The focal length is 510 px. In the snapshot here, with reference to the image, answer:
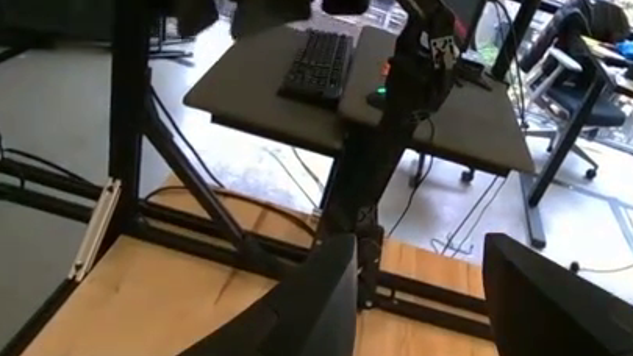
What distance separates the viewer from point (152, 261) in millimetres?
843

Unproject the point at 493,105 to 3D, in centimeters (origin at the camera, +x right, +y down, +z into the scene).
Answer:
(49.7, -20.4, 137.3)

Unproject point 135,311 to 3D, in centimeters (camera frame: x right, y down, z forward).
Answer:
(-25.4, 19.0, 76.0)

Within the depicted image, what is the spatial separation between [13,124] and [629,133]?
4274 mm

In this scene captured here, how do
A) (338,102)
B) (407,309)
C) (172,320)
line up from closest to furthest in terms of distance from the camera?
(172,320)
(407,309)
(338,102)

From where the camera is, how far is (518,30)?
1.408 meters

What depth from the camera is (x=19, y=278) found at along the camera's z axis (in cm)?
180.5

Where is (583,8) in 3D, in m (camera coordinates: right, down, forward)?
(1.846, -1.173, 3.278)

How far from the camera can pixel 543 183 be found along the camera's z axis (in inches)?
117.88

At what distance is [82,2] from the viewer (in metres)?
2.968

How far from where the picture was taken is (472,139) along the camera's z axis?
3.849ft

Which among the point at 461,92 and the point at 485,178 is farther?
the point at 485,178

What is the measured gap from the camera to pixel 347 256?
0.304 feet

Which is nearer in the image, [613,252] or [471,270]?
[471,270]

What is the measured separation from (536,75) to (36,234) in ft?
10.521

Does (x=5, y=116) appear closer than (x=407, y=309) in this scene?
No

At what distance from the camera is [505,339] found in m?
0.090

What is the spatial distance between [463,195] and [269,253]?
7.429 feet

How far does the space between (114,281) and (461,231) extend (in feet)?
7.054

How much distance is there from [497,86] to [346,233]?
975 millimetres

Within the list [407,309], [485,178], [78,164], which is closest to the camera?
[407,309]

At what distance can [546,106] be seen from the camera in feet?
11.524
